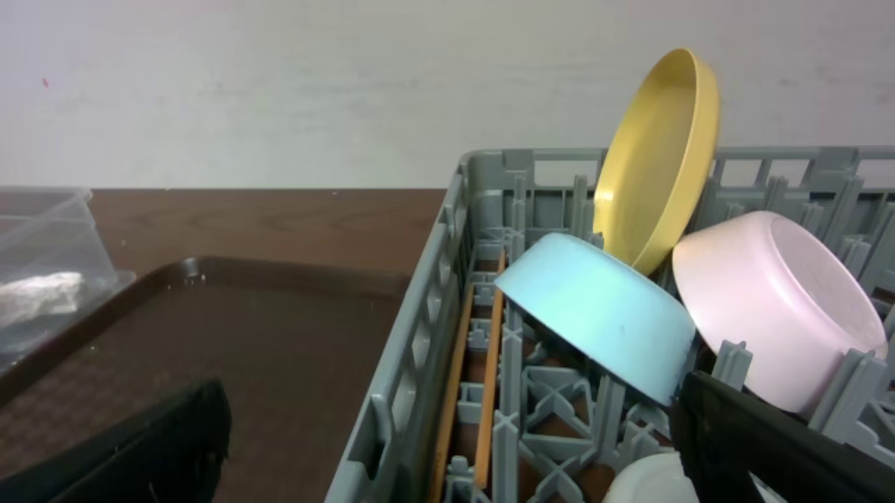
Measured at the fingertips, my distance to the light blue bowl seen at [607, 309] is 0.15 m.
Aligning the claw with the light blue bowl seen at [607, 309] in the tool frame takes 0.08 m right and 0.05 m down.
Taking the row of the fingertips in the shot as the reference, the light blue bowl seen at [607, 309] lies above it.
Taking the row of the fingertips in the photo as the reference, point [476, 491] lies below it.
